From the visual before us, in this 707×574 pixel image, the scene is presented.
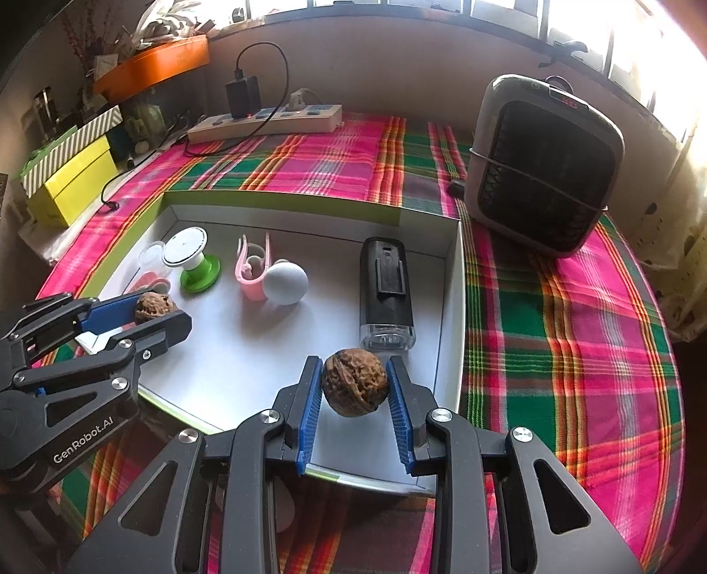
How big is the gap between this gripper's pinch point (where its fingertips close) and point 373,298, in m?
0.037

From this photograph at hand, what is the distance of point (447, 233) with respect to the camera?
0.524 ft

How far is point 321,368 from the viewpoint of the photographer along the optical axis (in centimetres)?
11.4

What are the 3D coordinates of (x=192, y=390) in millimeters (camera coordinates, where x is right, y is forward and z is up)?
(-87, 125, -52)

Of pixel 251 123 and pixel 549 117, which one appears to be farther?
pixel 251 123

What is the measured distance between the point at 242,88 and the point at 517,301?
43.7cm

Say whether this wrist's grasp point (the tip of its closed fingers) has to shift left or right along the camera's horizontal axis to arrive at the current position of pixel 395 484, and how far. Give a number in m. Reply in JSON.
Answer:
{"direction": "right", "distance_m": 0.019}

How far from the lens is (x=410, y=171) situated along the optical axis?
0.254 meters

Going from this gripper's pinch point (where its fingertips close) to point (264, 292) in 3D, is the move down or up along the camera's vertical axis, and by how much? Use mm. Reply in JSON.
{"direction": "up", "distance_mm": 38}

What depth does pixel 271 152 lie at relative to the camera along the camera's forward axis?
0.952 ft

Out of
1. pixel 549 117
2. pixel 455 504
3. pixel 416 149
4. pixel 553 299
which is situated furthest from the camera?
pixel 416 149

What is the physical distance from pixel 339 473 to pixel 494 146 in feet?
0.703

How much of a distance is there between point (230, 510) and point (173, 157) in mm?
464

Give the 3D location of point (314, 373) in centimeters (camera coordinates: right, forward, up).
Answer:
(-1.5, 10.5, -3.1)

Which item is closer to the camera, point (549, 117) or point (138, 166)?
point (549, 117)

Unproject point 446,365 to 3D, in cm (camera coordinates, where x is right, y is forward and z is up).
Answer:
(4.5, 11.9, -3.2)

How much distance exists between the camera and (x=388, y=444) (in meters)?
0.112

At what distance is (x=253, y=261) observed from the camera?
0.526ft

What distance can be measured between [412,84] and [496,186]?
33.7 cm

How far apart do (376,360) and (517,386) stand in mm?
88

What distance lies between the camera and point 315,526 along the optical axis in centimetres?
9.0

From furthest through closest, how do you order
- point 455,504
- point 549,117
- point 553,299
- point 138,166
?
point 138,166
point 553,299
point 549,117
point 455,504

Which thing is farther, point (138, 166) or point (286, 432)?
point (138, 166)

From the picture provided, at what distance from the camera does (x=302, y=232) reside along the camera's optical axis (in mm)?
192

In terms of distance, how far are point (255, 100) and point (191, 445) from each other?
0.454 m

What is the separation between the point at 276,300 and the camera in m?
0.150

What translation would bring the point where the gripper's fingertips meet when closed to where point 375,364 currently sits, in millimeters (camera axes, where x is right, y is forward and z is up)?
(9, -19, 8)
